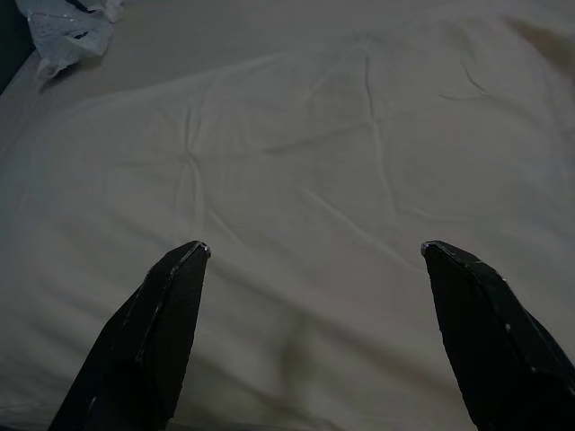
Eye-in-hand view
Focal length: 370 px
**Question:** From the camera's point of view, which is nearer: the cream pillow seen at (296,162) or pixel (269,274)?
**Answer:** pixel (269,274)

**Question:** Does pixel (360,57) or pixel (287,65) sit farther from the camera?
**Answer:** pixel (287,65)

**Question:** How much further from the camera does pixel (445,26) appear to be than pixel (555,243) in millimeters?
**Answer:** 92

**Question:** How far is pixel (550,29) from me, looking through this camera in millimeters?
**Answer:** 284

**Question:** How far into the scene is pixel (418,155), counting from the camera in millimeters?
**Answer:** 234

